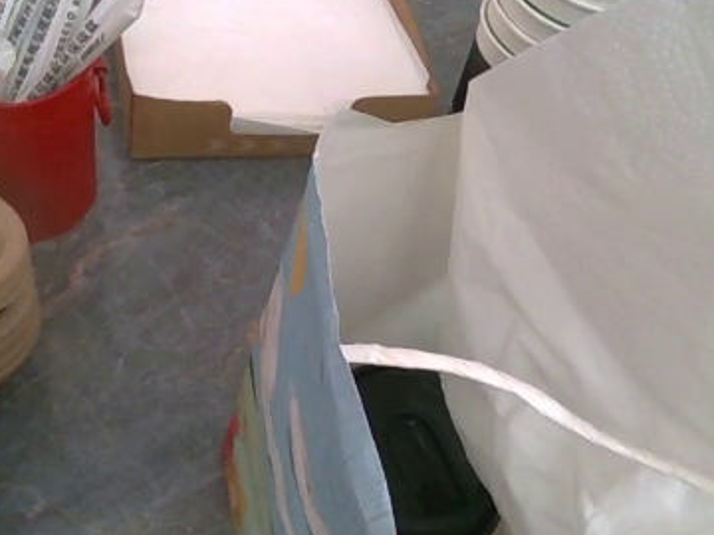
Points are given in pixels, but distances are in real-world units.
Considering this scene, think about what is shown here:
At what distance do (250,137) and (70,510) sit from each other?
0.871 ft

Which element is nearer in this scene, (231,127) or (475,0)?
(231,127)

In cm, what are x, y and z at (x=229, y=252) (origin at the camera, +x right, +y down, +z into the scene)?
(-8.2, -0.9, 49.5)

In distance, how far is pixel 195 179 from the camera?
20.49 inches

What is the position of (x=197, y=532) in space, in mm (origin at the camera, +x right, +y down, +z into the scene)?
(-83, 138, 391)

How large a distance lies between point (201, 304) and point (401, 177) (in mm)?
243

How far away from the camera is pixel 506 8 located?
0.489 meters

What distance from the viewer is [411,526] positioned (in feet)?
0.936

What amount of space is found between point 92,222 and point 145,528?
0.197 meters

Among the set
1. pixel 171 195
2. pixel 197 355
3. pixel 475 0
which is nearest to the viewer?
pixel 197 355

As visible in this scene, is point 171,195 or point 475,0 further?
point 475,0

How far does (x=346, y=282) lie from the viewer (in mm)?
290

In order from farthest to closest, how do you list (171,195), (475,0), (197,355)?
(475,0), (171,195), (197,355)

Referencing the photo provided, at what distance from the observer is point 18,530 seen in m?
0.368

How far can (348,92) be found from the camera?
1.760ft

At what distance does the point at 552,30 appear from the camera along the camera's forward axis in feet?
1.562

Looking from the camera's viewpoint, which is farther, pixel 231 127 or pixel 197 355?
pixel 231 127

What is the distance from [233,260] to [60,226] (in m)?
0.108

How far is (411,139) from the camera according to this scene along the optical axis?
247mm

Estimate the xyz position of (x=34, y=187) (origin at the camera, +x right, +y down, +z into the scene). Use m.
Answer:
(-0.180, -0.045, 0.425)

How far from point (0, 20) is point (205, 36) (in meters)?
0.152

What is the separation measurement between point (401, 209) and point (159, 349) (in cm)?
22.8

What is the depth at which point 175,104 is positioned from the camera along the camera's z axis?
0.481 metres
